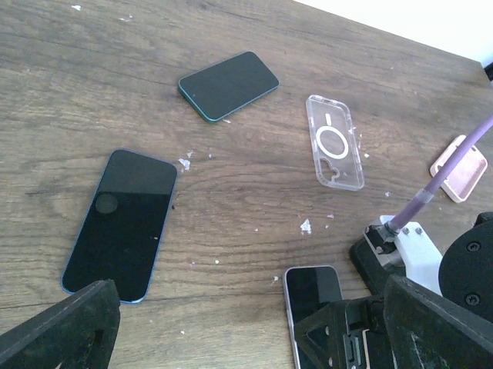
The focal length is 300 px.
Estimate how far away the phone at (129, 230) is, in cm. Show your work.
Actual size ~ 7.1 cm
Endpoints: (85, 217), (160, 240)
Size in pixels = sqrt((160 - 85)**2 + (240 - 217)**2) = 78 px
Depth = focal length * actual size / size in pixels = 300 * 7.1 / 78 = 27.3 cm
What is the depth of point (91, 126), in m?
0.32
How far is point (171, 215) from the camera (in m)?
0.32
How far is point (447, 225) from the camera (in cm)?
47.0
